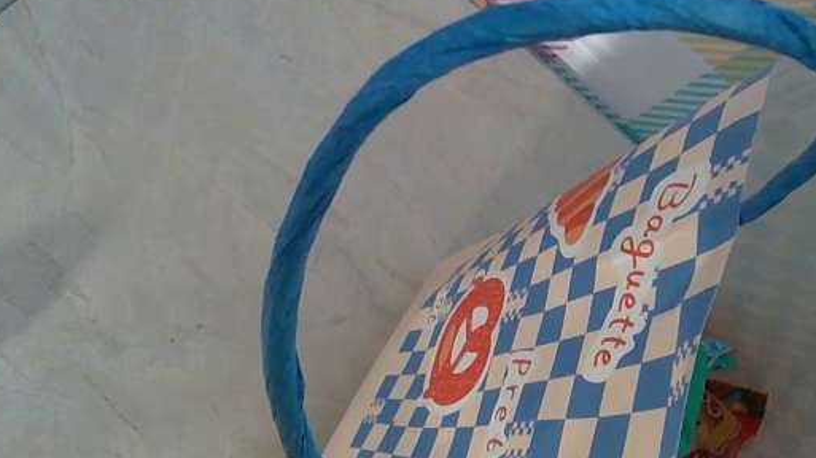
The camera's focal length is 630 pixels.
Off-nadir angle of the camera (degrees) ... 33°
